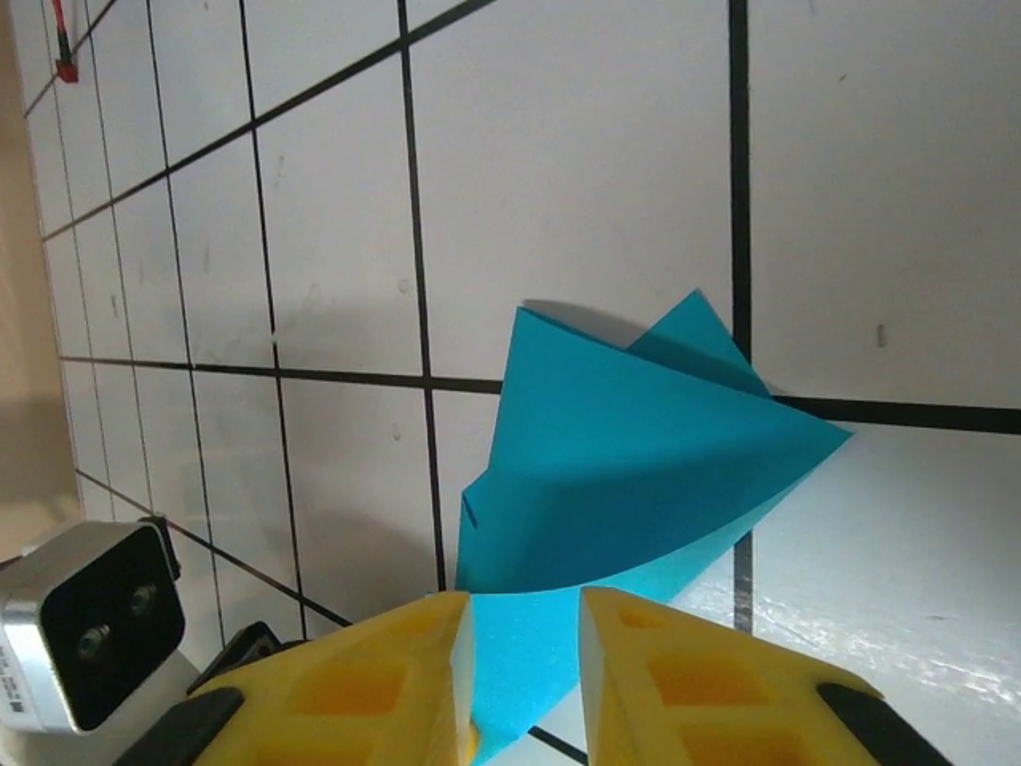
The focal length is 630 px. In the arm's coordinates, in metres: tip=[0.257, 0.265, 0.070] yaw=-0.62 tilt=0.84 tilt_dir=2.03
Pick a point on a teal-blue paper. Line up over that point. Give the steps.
Teal-blue paper: at (640, 455)
Where the gripper would land: (705, 531)
Gap right in the image ~ -0.016 m
Gap up in the image ~ 0.014 m
Image right, in the arm's axes = (cos(yaw), sin(yaw)) = (cos(-0.62), sin(-0.62)) = (0.814, -0.581)
Image up, in the arm's axes = (-sin(yaw), cos(yaw)) = (0.581, 0.814)
Move = gap right * image right + gap up * image up = -0.016 * (0.814, -0.581) + 0.014 * (0.581, 0.814) = (-0.005, 0.021) m
New position = tip + move = (0.257, 0.265) + (-0.005, 0.021) = (0.252, 0.286) m
Distance to move = sqrt((-0.005)**2 + 0.021**2) = 0.022 m
Already lined up (within 0.02 m)? 0.022 >= 0.02, so no
